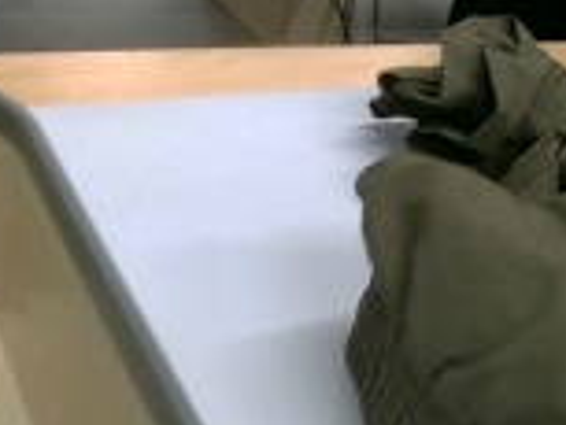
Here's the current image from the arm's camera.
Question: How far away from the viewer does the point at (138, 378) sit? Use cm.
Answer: 17.9 centimeters

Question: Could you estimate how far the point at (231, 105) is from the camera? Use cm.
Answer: 46.6 centimeters

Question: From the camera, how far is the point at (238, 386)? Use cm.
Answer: 29.7 centimeters

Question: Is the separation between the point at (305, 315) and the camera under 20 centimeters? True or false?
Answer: False

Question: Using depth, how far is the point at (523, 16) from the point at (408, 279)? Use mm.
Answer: 1460 millimeters

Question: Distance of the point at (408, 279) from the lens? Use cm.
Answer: 25.7 centimeters

